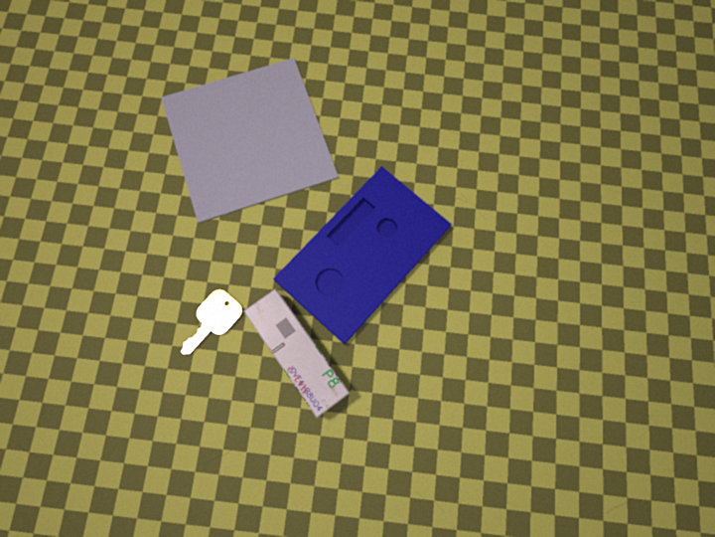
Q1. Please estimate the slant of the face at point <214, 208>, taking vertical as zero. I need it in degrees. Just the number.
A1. 90

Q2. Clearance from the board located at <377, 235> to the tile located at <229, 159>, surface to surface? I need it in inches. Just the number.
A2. 0.8

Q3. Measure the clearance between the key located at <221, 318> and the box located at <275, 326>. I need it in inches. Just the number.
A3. 0.2

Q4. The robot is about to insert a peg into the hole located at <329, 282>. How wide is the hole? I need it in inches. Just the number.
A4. 0.8

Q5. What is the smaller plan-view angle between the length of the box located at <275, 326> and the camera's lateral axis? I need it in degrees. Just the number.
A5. 54

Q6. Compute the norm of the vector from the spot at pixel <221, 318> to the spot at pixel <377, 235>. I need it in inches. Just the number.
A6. 4.8

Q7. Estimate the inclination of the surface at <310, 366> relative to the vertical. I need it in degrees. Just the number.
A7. 90

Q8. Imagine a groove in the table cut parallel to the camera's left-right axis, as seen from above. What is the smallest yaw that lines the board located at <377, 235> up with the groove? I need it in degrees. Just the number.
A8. 48

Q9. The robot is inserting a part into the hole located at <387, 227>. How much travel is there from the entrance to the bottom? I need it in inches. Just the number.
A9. 0.2

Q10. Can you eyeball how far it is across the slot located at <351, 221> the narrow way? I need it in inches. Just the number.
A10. 0.5

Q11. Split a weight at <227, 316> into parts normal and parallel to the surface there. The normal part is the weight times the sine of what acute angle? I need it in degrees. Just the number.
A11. 90

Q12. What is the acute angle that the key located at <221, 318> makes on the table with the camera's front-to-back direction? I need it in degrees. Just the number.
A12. 36

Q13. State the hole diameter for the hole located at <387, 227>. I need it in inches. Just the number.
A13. 0.6

